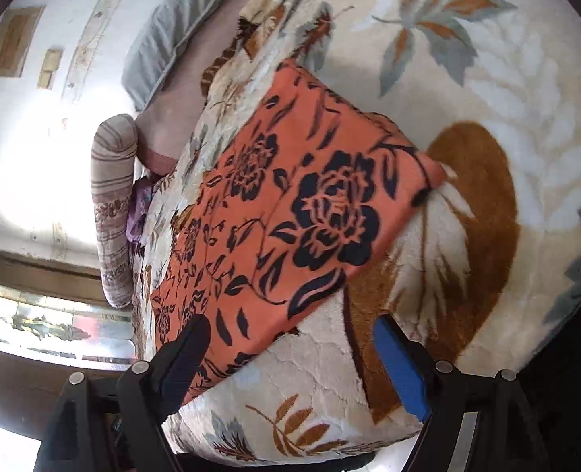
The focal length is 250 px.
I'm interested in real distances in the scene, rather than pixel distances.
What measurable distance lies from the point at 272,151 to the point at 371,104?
0.09 metres

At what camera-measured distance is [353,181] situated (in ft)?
0.43

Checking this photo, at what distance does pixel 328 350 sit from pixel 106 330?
136.4 centimetres

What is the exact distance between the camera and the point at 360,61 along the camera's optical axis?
0.17 meters

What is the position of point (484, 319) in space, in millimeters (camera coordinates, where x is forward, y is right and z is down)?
(76, 82, 34)

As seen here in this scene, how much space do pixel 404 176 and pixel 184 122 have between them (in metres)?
0.67

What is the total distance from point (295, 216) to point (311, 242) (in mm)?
24

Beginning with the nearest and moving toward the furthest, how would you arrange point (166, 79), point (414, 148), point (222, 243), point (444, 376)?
point (444, 376)
point (414, 148)
point (222, 243)
point (166, 79)

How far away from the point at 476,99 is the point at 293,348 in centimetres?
19.2

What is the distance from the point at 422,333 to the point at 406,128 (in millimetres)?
112

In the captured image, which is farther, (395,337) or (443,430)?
(395,337)

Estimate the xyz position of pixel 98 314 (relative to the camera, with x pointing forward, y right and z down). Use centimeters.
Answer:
(98.5, -103.5, 40.8)

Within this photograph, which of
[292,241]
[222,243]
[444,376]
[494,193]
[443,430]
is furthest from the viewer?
[222,243]

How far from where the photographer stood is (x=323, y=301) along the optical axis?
14.2 centimetres

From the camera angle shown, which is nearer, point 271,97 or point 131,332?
point 271,97

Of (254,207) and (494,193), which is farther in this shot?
(254,207)

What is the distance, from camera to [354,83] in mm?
168

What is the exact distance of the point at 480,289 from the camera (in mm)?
81

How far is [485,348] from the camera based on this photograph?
0.07 m

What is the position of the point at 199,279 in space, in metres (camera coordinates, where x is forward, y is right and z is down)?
(0.256, -0.100, 0.047)

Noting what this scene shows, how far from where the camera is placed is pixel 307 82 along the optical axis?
189 mm

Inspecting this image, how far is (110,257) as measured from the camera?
0.69 meters

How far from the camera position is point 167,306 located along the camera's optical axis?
1.204 feet
